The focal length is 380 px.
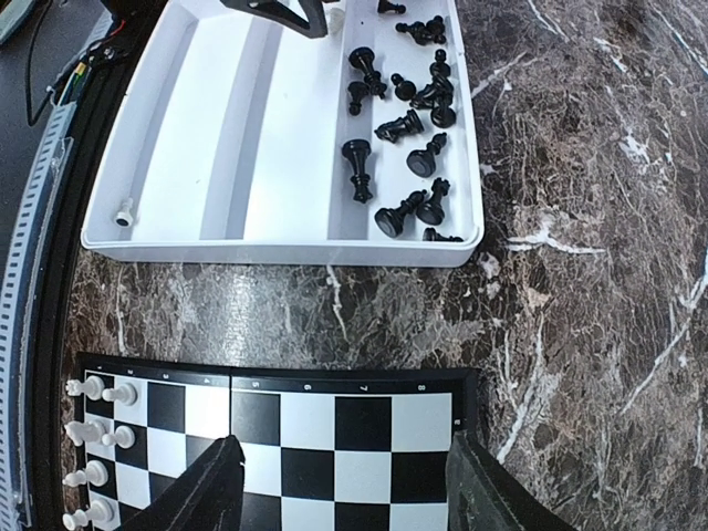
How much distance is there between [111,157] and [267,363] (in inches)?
7.68

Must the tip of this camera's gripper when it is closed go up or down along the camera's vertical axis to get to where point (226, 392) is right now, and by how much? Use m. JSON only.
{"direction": "down", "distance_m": 0.024}

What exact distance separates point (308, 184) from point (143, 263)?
140 mm

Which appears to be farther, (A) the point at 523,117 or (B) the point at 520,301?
(A) the point at 523,117

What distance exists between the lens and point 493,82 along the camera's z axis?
0.25 metres

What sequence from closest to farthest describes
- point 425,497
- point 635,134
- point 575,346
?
point 425,497 → point 575,346 → point 635,134

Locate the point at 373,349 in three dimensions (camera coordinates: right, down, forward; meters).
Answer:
(0.018, 0.049, 0.221)

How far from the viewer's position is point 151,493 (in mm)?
202

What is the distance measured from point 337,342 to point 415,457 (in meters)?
0.08

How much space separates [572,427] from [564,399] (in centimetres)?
1.9

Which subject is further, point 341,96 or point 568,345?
point 341,96

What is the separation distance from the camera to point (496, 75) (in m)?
0.25

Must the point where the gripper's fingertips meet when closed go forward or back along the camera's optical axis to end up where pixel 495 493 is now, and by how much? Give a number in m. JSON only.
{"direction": "back", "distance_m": 0.030}

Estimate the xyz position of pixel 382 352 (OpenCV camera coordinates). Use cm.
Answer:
(2.3, 5.1, 22.0)

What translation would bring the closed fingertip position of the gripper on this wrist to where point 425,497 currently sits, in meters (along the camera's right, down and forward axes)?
(0.045, 0.075, 0.086)

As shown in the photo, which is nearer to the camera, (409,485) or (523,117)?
(409,485)

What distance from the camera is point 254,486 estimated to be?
0.641ft

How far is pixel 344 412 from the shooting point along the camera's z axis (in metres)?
0.20

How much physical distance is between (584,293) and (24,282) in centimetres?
47.2

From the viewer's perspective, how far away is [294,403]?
20.5 cm

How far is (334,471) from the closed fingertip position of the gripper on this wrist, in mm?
117

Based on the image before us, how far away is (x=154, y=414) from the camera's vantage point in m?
0.22

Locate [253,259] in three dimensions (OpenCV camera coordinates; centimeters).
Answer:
(-5.6, -0.4, 23.4)

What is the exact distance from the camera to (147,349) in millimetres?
245

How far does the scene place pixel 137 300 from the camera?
256mm

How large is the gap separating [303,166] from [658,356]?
27.7 centimetres

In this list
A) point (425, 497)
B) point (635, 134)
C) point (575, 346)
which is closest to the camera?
point (425, 497)
